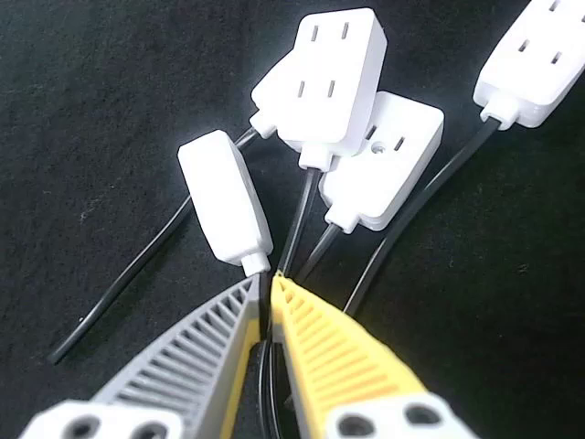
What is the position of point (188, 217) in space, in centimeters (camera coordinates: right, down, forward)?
(-4.3, 0.1, 19.1)

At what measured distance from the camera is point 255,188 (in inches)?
7.40

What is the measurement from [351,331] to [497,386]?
0.243 feet

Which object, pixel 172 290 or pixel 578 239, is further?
pixel 172 290

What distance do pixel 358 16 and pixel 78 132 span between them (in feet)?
0.524

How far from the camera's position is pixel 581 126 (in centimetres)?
16.3

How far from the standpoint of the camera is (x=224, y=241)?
155 mm

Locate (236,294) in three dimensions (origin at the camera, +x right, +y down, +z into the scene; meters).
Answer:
(-0.013, 0.023, 0.119)

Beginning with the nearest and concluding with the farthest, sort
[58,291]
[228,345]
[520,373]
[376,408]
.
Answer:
[376,408], [228,345], [520,373], [58,291]

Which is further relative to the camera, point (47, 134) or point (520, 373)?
point (47, 134)

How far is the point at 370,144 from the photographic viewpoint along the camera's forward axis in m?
0.158

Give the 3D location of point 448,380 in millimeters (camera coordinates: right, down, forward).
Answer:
(57, 57, 145)

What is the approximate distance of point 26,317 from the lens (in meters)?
0.194

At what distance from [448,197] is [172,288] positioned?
121 mm

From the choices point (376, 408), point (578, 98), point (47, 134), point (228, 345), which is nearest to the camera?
point (376, 408)

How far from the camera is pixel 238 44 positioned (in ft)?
0.721

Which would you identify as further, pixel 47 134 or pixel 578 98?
pixel 47 134

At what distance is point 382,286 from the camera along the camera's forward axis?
0.526ft

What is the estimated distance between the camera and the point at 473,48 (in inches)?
7.32

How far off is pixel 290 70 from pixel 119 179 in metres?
0.104

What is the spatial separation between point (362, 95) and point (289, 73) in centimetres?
3.1

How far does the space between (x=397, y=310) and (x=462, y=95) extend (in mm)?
96

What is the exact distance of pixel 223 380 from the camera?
0.089m
